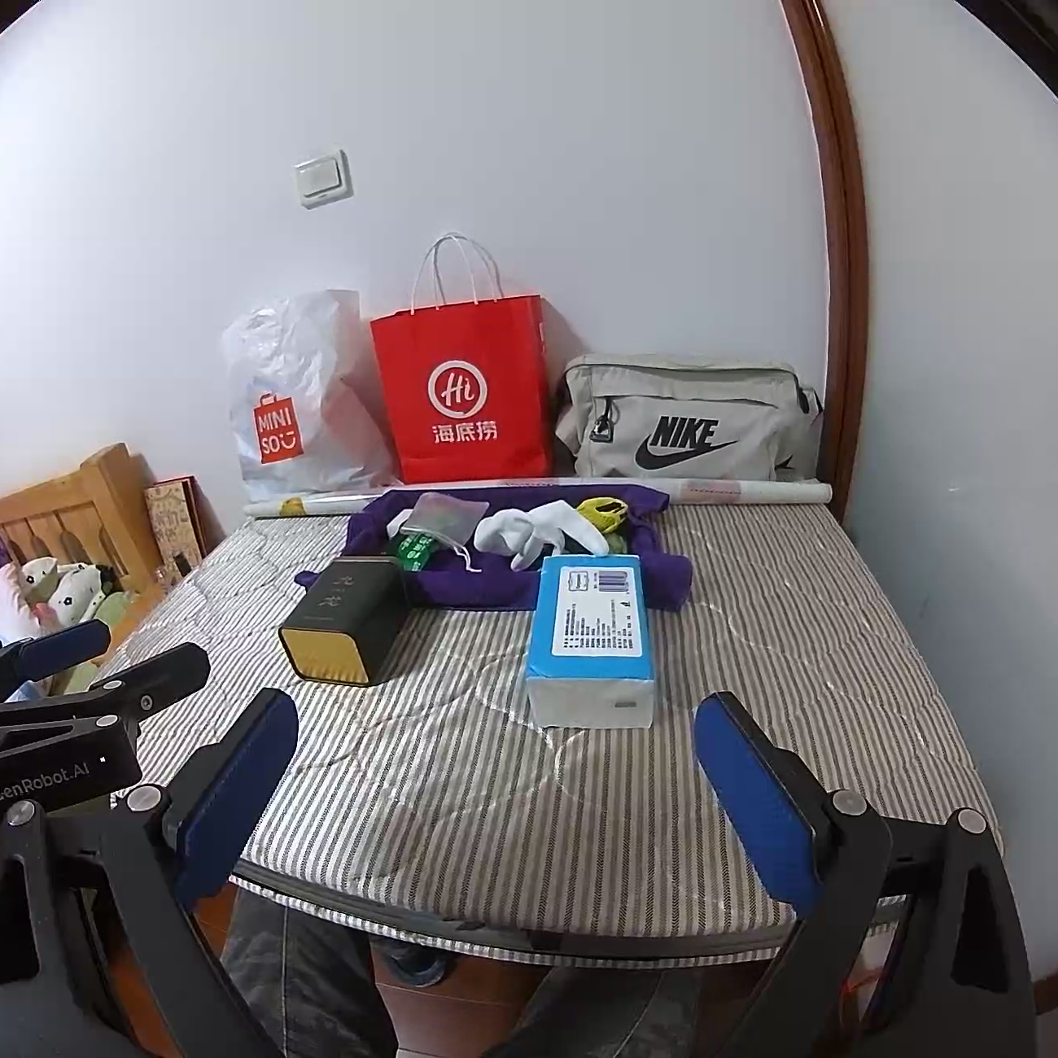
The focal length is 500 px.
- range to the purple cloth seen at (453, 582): 49.2 centimeters.
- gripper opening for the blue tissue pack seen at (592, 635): 9.0 centimeters.
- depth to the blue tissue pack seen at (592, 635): 35.9 centimeters.
